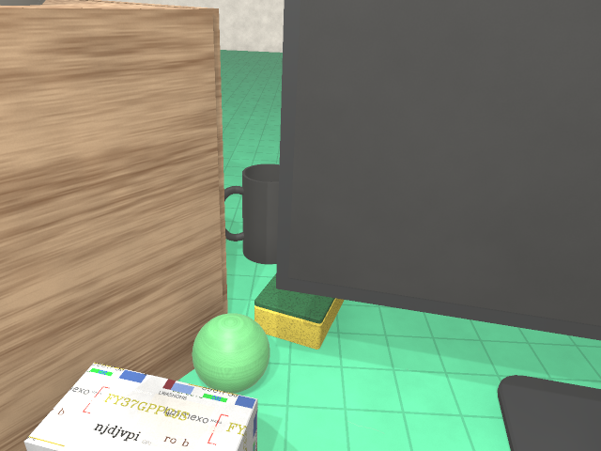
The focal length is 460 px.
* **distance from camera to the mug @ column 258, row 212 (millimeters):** 557
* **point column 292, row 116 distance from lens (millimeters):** 269
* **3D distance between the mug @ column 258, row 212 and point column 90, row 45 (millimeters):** 322
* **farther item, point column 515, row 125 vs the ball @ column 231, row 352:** ball @ column 231, row 352
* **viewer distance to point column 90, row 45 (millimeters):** 254
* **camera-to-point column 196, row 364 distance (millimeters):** 372
